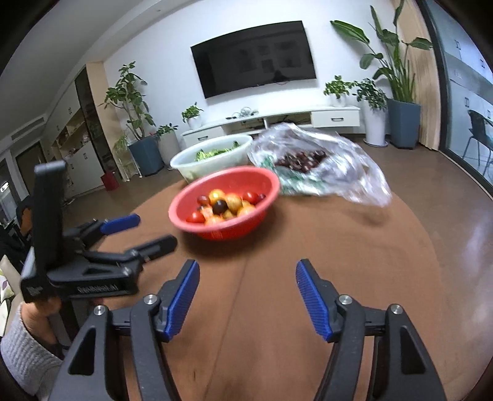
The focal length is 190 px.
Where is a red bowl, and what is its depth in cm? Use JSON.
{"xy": [238, 180], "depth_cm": 39.1}
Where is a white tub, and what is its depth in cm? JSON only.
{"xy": [192, 170], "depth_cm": 42.9}
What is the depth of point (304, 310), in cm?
18.1
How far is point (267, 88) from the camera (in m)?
1.87
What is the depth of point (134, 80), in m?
1.87
